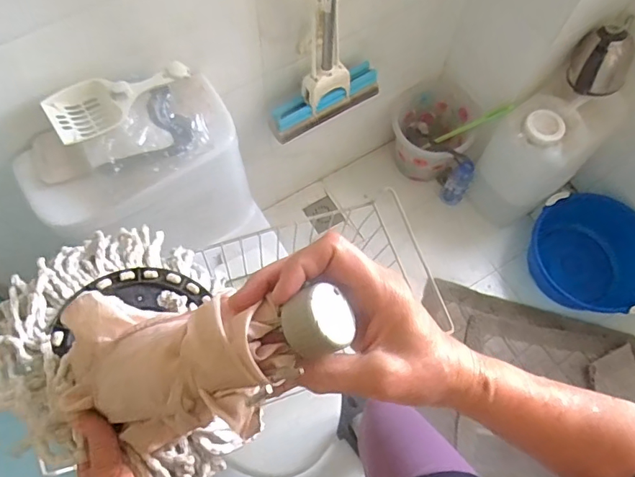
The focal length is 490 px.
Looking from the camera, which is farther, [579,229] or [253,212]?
[579,229]

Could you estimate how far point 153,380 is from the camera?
0.33m

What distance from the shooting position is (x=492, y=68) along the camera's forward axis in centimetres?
131.4

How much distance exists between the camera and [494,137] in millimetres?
1304

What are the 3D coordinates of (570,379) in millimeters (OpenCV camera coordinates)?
(705, 392, 1357)

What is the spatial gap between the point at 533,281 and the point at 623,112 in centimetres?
52.9

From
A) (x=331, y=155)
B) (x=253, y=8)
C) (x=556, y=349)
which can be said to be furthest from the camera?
(x=331, y=155)

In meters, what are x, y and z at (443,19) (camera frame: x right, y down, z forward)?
(0.333, -0.577, 1.281)

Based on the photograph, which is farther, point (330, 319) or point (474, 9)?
point (474, 9)

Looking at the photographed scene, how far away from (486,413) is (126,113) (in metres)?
0.70

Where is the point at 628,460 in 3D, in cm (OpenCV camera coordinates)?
(20.0, 14.3, 31.3)

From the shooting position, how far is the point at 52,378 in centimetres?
40.1

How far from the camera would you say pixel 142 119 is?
80.4 centimetres

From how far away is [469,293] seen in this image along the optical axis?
4.715ft

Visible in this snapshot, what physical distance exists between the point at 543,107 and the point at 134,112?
0.96 m

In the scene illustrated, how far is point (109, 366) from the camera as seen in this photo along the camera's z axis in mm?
348

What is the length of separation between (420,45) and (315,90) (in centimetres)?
47.2

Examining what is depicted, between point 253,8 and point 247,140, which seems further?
point 247,140

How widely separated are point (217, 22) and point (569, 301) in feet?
4.05

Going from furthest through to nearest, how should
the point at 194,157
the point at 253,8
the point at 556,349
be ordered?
1. the point at 556,349
2. the point at 253,8
3. the point at 194,157

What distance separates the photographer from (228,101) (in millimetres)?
1022

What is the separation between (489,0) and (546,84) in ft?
0.83

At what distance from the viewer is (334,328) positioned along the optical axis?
0.882 ft
